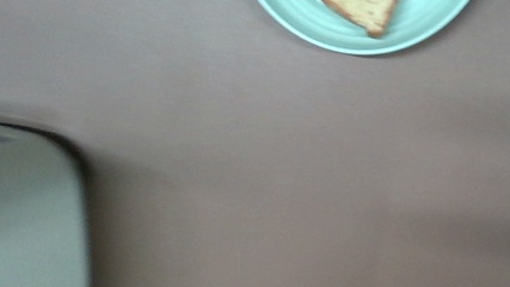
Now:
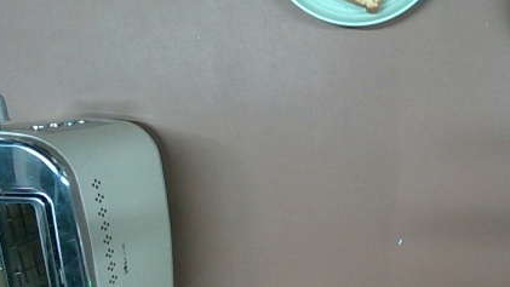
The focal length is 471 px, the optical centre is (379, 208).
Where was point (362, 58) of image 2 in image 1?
[354, 93]
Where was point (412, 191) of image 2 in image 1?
[397, 267]
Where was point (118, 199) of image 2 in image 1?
out of view
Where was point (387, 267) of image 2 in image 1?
out of view
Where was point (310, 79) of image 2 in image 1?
[283, 110]
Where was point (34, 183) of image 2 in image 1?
out of view
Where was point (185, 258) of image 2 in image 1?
out of view
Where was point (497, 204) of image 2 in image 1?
out of view
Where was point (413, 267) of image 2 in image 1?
out of view
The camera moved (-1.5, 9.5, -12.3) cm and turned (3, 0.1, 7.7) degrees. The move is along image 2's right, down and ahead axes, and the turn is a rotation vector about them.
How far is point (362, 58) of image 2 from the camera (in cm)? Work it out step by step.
Match in image 1: (354, 93)
Lens distortion: small
With the camera's turn undone = (354, 93) rotated by (-3, -0.1, -7.7) degrees = (340, 123)
Disparity in y = 123 - 58 = 65 px
Pixels from centre = 123 - 208 = -85 px
Depth = (focal length × move down - pixels from centre × move ahead) / disparity = (471 × 9.5 - (-85) × (-12.3)) / 65 = (4474.5 - 1045.5) / 65 = 3429 / 65 = 52.8 cm
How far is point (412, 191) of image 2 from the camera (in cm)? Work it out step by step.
Match in image 1: (397, 267)
Lens distortion: small
With the camera's turn undone = (397, 267) rotated by (-3, -0.1, -7.7) degrees = (406, 289)
Disparity in y = 289 - 191 = 98 px
Pixels from centre = 289 - 208 = 81 px
Depth = (focal length × move down - pixels from centre × move ahead) / disparity = (471 × 9.5 - 81 × (-12.3)) / 98 = (4474.5 - (-996.3)) / 98 = 5470.8 / 98 = 55.8 cm
